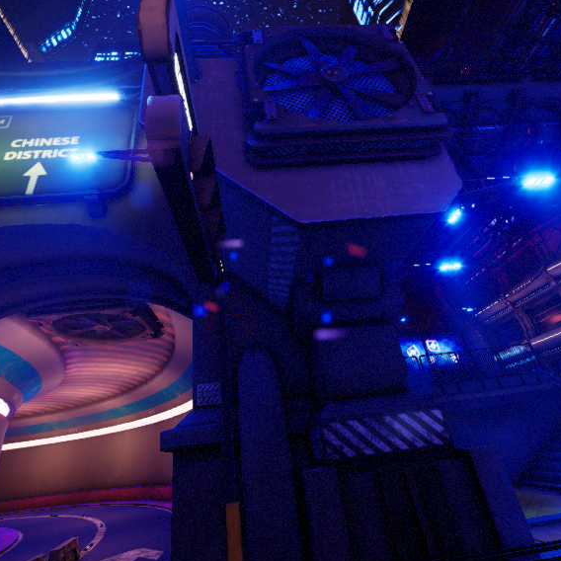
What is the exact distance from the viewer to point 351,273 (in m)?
8.51

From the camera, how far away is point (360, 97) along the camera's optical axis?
25.1 feet

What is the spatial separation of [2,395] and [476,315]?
4199 centimetres

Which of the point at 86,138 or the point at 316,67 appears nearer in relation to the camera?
the point at 316,67

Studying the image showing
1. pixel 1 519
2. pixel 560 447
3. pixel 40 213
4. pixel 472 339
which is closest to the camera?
pixel 40 213

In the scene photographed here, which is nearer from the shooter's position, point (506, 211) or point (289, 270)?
point (289, 270)

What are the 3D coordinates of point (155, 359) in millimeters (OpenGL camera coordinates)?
(-11505, -7210, -28674)

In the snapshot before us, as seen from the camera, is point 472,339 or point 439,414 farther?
point 472,339

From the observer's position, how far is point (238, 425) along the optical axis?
8.54 metres

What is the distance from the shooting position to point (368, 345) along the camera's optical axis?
8.37 meters

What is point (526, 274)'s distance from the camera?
2940cm

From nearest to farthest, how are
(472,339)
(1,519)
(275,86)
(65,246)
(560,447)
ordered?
(275,86), (65,246), (560,447), (472,339), (1,519)

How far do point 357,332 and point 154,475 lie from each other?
36.2 meters

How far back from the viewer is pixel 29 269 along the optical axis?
46.0 ft

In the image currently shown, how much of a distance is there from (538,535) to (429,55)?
152 ft

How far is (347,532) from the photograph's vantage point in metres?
5.75

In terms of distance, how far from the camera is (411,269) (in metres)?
12.1

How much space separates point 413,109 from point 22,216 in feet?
46.5

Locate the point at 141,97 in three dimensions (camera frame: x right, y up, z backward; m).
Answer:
(-3.60, 4.73, -8.11)

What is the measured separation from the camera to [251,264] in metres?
9.66

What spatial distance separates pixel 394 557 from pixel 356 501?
3.41 feet

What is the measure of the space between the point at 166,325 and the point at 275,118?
60.3 feet

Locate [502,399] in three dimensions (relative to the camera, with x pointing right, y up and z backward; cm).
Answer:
(1262, -680, -1829)
